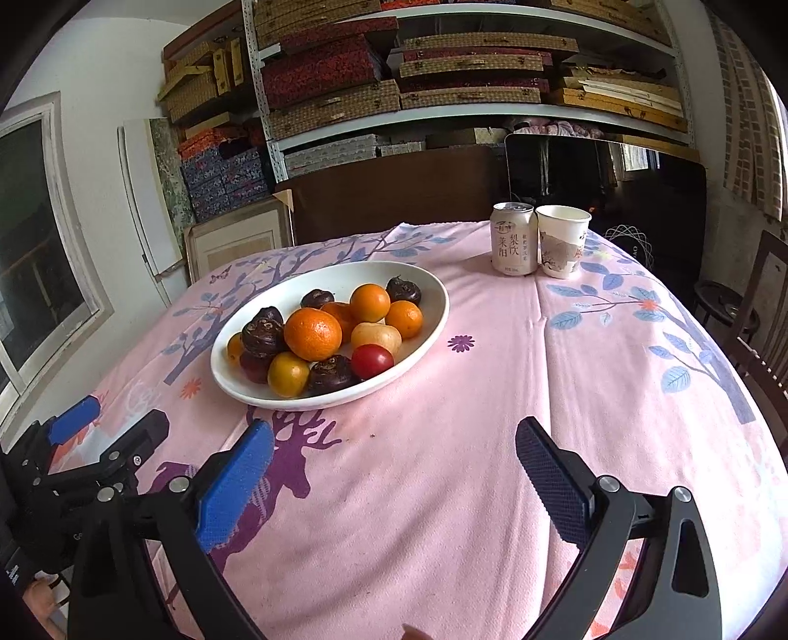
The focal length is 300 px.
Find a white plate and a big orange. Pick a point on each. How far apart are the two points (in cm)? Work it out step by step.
White plate: pixel (340, 278), depth ~ 41.1 cm
Big orange: pixel (313, 332), depth ~ 22.9 cm
Gap in the image plane ~ 7.7 cm
Depth gap = 41.1 - 22.9 = 18.2 cm
Distance = sqrt(gap in the image plane**2 + depth gap**2) = sqrt(7.7**2 + 18.2**2) = 19.8 cm
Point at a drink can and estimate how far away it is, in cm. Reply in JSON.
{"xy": [512, 221], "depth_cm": 33.5}
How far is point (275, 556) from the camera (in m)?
0.143
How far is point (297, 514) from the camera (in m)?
0.168
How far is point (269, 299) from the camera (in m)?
0.378
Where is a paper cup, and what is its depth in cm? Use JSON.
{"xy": [562, 225], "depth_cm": 30.3}
